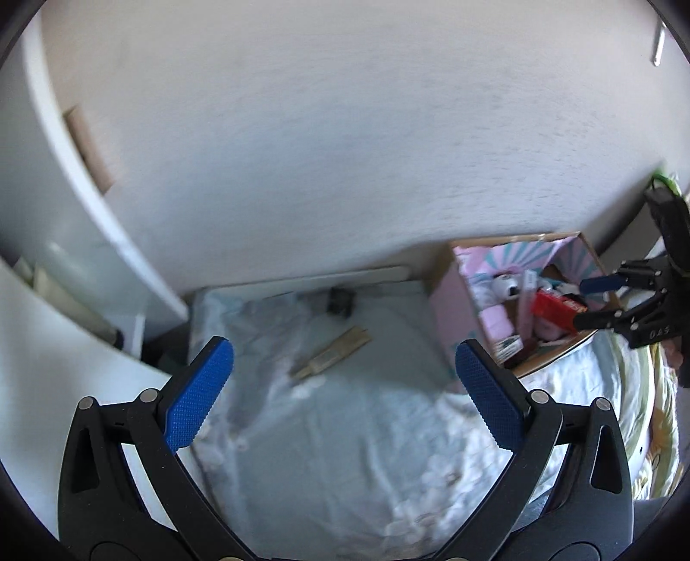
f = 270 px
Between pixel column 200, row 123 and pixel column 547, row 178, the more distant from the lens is pixel column 547, row 178.
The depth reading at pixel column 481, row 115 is 19.1 centimetres.
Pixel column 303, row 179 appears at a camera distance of 22.6 centimetres.
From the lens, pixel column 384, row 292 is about 39.2 centimetres away.
